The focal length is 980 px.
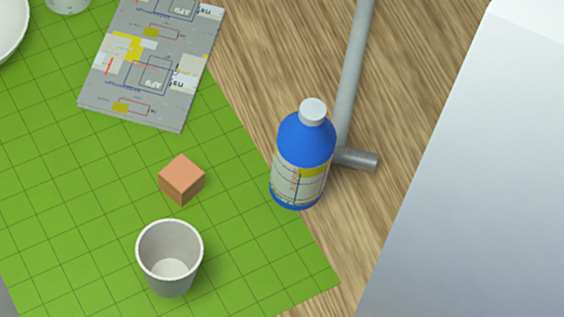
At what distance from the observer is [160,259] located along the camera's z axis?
1.170m

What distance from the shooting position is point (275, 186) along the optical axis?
1.206 m

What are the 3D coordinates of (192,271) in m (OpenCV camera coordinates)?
(-0.100, 0.126, 1.085)

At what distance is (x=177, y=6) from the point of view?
1.359m

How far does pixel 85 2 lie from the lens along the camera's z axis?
1339 mm

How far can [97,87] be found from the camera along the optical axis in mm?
1279

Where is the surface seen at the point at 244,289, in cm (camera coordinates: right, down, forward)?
(-4.5, 15.8, 116.8)

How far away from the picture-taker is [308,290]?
117.5 cm

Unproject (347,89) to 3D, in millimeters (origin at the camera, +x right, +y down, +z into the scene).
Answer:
(86, -92, 1299)

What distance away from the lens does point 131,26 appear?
1.335 meters

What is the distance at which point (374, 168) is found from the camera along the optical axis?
49.13 inches

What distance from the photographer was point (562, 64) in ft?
2.166
